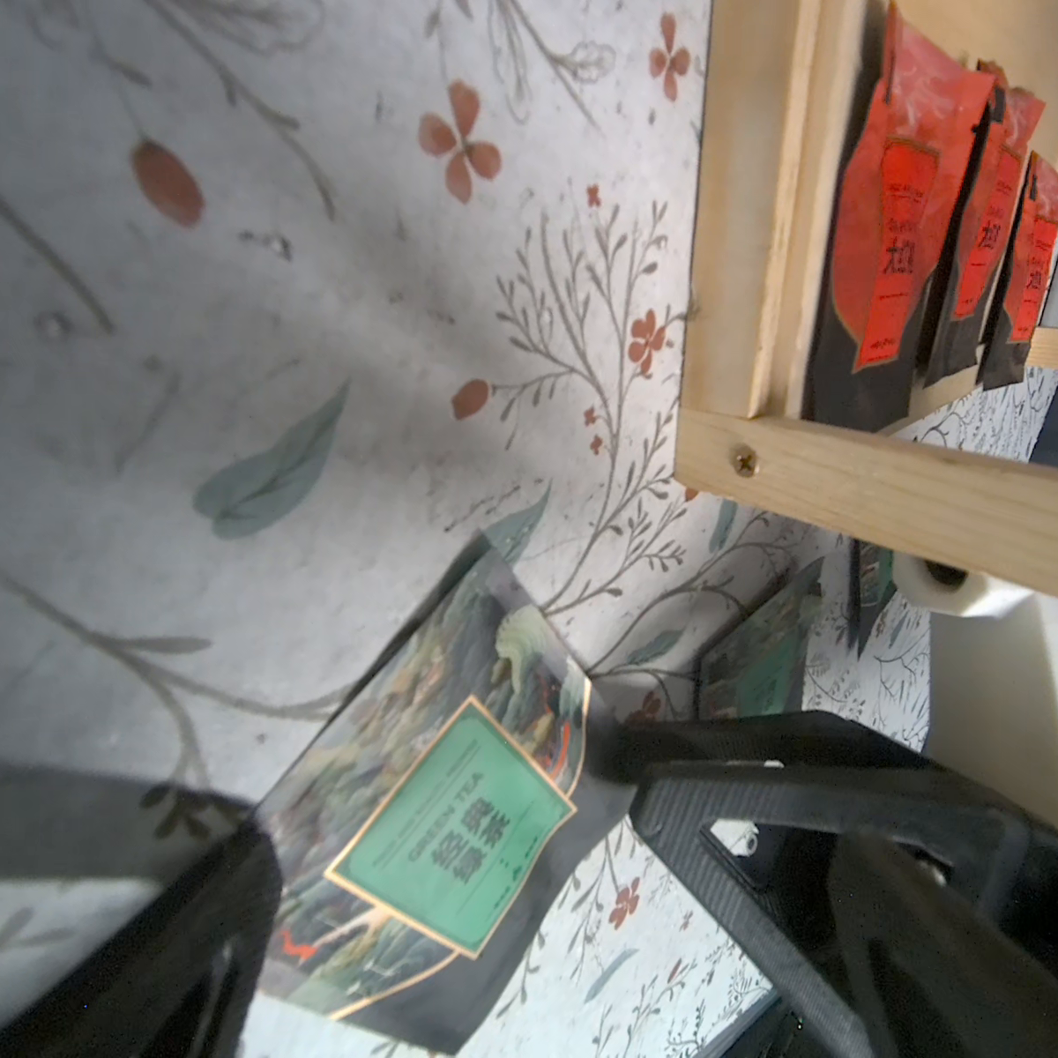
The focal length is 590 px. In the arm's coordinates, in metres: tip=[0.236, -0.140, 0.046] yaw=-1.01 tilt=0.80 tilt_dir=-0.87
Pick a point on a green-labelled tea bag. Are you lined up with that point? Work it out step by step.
Green-labelled tea bag: at (462, 825)
Going straight down, the gripper lands at: (424, 754)
Error right in the image: about 0.007 m
Error up in the image: about -0.022 m
Image right, in the arm's axes = (cos(yaw), sin(yaw)) = (cos(-1.01), sin(-1.01)) = (0.532, -0.847)
Image up, in the arm's axes = (-sin(yaw), cos(yaw)) = (0.847, 0.532)
Move = error right * image right + error up * image up = 0.007 * (0.532, -0.847) + (-0.022) * (0.847, 0.532) = (-0.015, -0.018) m
New position = tip + move = (0.236, -0.140) + (-0.015, -0.018) = (0.221, -0.158) m
Length of the move = sqrt((-0.015)^2 + (-0.018)^2) = 0.023 m
Lined up (within 0.02 m)? 0.023 >= 0.02, so no
